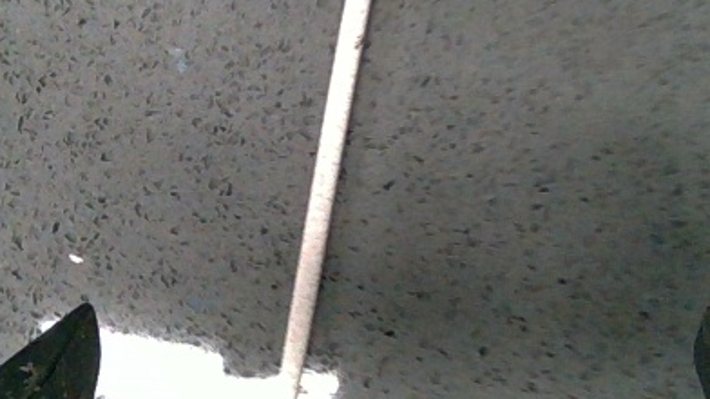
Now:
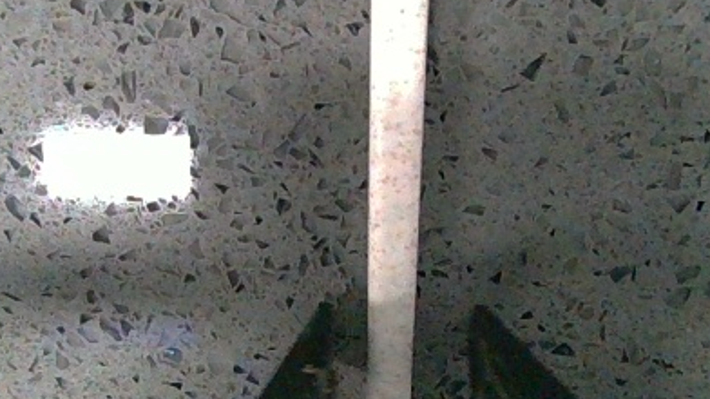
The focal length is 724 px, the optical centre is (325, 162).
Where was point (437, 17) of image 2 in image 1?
[348, 156]
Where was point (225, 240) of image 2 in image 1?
[233, 243]
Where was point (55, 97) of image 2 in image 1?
[173, 161]
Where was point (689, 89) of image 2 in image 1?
[456, 207]
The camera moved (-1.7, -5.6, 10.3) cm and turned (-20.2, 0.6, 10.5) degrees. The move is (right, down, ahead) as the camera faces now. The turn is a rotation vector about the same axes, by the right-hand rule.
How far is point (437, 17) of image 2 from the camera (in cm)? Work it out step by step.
In image 1: (348, 156)
Lens distortion: small
Without the rotation = (348, 156) rotated by (20.2, -0.6, -10.5) degrees = (315, -113)
Disparity in y = -113 - 17 = -130 px
Pixels from centre = -113 - 162 = -275 px
Depth = (focal length × move down - pixels from centre × move ahead) / disparity = (724 × (-5.6) - (-275) × 10.3) / (-130) = (-4054.4 - (-2832.5)) / (-130) = -1221.9 / (-130) = 9.4 cm
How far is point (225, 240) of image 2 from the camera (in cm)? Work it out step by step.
In image 1: (233, 243)
Lens distortion: small
Without the rotation = (233, 243) rotated by (20.2, -0.6, -10.5) degrees = (216, 2)
Disparity in y = 2 - 240 = -238 px
Pixels from centre = 2 - 162 = -160 px
Depth = (focal length × move down - pixels from centre × move ahead) / disparity = (724 × (-5.6) - (-160) × 10.3) / (-238) = (-4054.4 - (-1648)) / (-238) = -2406.4 / (-238) = 10.1 cm
